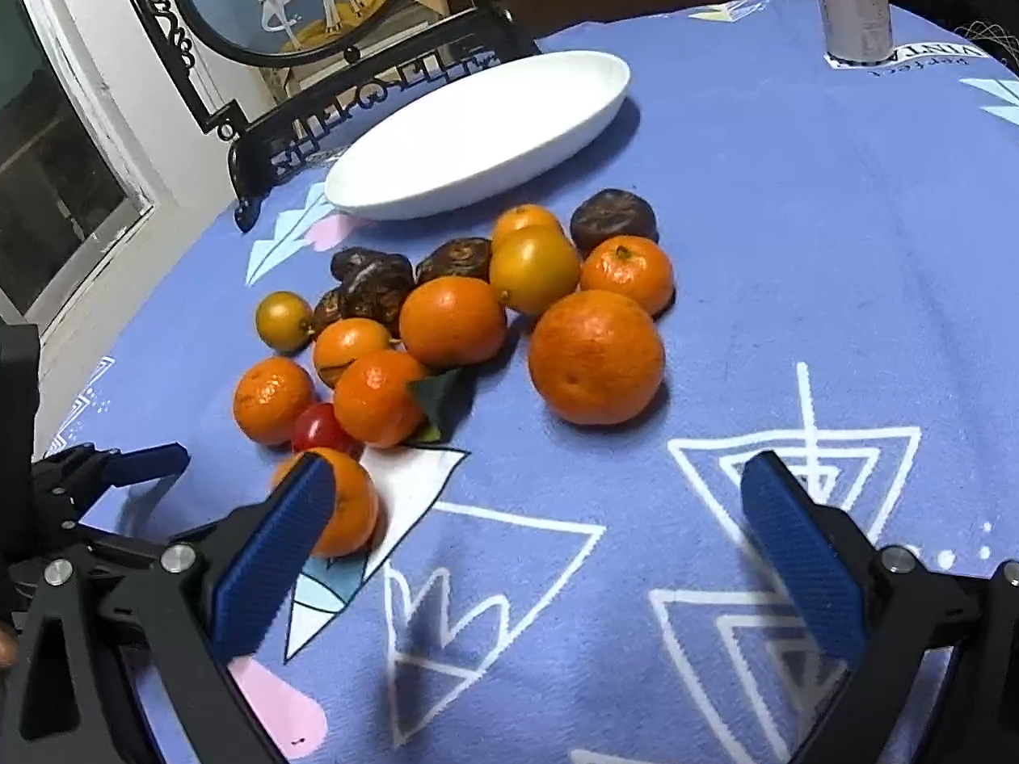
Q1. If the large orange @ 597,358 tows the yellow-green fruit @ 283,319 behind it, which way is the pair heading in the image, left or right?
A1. Right

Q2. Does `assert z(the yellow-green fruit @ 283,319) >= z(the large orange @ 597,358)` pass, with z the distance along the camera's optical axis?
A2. Yes

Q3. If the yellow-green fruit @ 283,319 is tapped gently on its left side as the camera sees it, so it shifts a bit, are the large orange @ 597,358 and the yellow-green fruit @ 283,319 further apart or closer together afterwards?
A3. Closer together

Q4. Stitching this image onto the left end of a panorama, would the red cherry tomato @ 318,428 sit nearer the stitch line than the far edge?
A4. No

